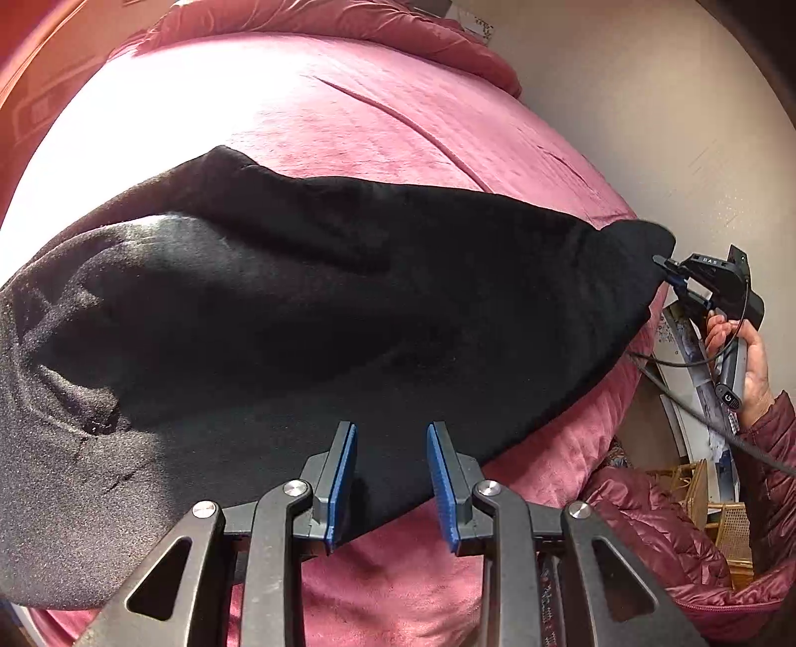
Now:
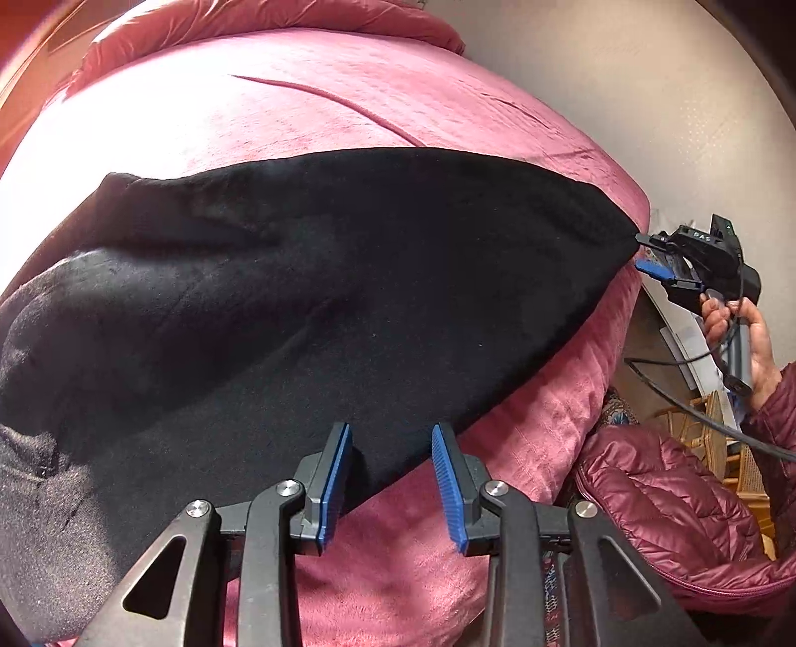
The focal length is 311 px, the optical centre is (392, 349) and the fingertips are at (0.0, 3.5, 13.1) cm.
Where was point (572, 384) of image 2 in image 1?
[588, 427]
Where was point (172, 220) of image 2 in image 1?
[284, 215]
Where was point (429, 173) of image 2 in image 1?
[504, 226]
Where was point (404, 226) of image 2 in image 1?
[485, 271]
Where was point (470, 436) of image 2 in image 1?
[507, 457]
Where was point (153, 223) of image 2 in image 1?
[264, 212]
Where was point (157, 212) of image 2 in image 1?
[269, 203]
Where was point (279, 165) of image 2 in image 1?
[384, 190]
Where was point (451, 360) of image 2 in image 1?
[503, 393]
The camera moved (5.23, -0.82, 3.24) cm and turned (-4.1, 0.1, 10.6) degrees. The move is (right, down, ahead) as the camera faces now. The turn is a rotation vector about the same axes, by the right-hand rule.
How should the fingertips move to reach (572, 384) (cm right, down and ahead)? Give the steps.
Same point in image 1: (588, 427)
Lens distortion: too large to triangulate
Depth ≈ 23.4 cm
Right of the camera ≈ 15.5 cm
Down from the camera ≈ 3.0 cm
From the fingertips = (right, down, depth) - fingertips = (15.5, 3.0, 23.4) - (0.0, 3.5, 13.1) = (15.5, -0.5, 10.3) cm
Between the fingers? no
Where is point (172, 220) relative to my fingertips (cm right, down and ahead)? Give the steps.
Same point in image 1: (284, 215)
Lens distortion: too large to triangulate
Depth ≈ 14.9 cm
Right of the camera ≈ -14.1 cm
Down from the camera ≈ -8.3 cm
From the fingertips = (right, down, depth) - fingertips = (-14.1, -8.3, 14.9) - (0.0, 3.5, 13.1) = (-14.1, -11.8, 1.8) cm
Between the fingers? no
